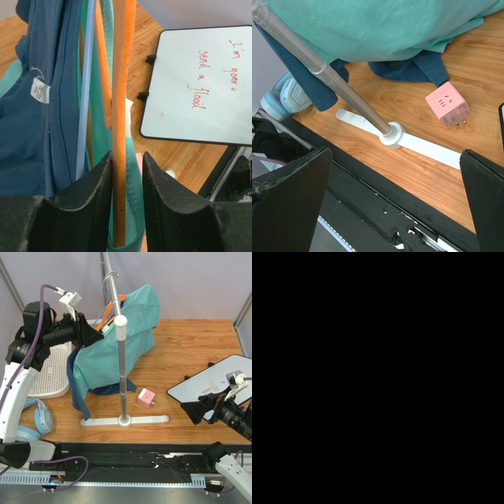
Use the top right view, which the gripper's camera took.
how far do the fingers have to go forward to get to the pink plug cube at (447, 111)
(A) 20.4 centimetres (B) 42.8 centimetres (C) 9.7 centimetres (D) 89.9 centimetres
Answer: (A)
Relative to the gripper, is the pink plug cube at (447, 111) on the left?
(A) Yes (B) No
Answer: (B)
